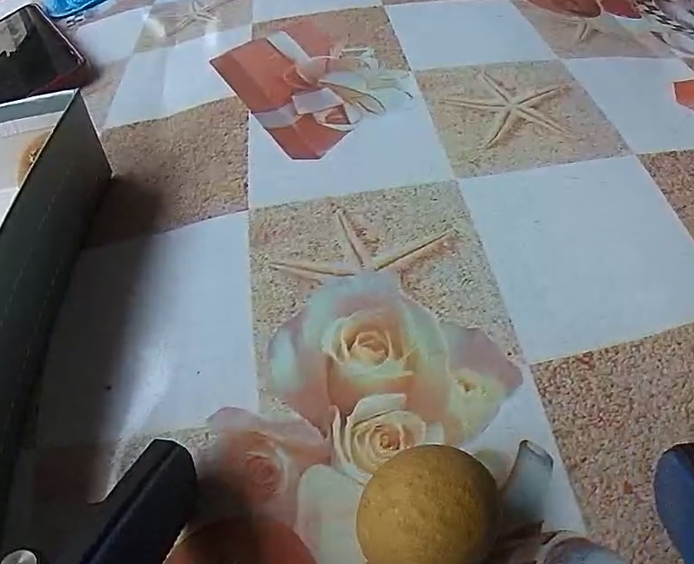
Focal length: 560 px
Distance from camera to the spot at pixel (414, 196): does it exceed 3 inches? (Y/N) Y
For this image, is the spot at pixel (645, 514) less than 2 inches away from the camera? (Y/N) N
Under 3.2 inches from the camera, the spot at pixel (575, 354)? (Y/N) N
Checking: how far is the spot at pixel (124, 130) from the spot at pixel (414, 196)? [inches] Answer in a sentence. Taking depth into account, the spot at pixel (124, 130) and the spot at pixel (414, 196) are 4.8 inches apart.
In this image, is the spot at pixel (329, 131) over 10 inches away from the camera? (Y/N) N
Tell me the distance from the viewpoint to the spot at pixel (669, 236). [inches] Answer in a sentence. Looking through the camera, the spot at pixel (669, 236) is about 5.7 inches away.
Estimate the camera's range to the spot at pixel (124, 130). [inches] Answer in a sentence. The range from the camera to the spot at pixel (124, 130) is 8.1 inches.
